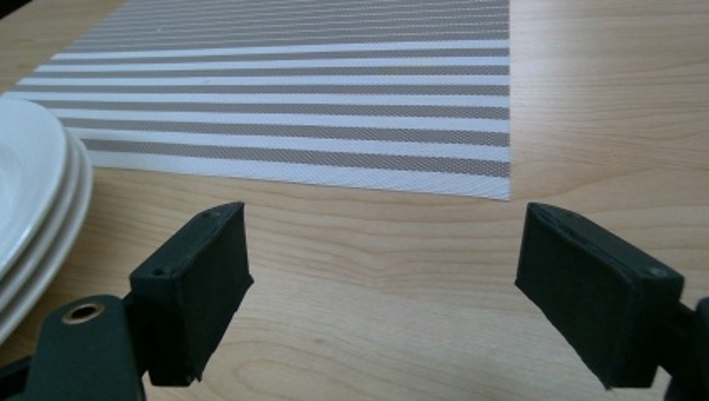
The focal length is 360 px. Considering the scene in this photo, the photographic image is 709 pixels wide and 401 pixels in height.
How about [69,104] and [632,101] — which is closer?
[632,101]

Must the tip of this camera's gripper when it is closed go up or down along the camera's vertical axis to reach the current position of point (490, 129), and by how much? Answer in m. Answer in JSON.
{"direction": "up", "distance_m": 0.047}

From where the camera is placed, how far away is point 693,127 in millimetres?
183

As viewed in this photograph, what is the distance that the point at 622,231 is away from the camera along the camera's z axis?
15.6cm

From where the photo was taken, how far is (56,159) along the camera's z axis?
17.4 centimetres

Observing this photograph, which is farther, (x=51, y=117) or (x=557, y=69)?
(x=557, y=69)

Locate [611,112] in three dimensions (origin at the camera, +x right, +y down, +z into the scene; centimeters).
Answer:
(14.2, -4.8, 19.9)

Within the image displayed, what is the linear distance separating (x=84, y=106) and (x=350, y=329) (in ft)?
1.004

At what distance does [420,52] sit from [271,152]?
135mm

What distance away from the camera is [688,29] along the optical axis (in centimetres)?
23.0

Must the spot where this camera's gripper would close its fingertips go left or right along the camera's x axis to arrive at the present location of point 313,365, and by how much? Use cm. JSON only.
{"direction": "left", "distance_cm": 2.5}

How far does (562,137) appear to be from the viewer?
194 millimetres

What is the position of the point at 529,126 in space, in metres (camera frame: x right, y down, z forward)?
(0.098, -0.042, 0.203)

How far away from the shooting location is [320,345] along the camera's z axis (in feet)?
0.486

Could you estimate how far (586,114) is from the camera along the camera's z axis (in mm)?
201

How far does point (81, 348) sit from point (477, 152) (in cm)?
18.6

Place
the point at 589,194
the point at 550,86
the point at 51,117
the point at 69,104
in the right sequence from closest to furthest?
the point at 589,194 < the point at 51,117 < the point at 550,86 < the point at 69,104

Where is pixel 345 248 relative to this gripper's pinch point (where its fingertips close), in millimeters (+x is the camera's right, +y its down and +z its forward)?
(-13, 17, 63)

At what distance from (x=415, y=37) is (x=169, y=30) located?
10.29 inches

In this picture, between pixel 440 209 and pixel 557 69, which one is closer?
pixel 440 209

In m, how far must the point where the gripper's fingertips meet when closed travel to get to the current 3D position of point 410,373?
0.064

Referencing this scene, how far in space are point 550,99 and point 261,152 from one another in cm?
17.8

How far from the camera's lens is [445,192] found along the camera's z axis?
18.5 cm

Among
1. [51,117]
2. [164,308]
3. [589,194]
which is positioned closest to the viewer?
[164,308]

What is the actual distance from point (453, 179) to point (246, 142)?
135 millimetres

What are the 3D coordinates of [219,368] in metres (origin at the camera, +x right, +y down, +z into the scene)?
(-0.055, 0.070, 0.149)

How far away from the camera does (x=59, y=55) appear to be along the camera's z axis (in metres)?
0.384
